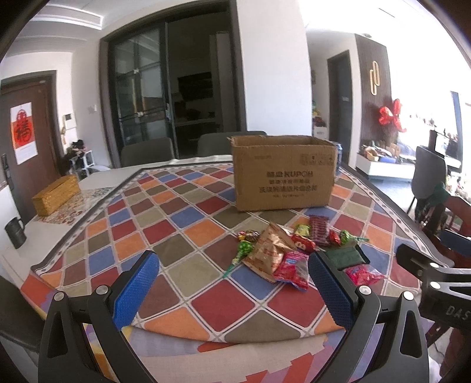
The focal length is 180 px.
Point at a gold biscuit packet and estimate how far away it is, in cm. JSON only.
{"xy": [273, 242], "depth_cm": 25.0}
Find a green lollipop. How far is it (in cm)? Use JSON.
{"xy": [244, 247], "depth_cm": 28.7}
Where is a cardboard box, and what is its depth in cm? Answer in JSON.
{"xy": [278, 172], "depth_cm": 35.8}
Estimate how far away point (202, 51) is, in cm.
249.7
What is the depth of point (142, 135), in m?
1.706
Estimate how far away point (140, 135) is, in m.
1.703
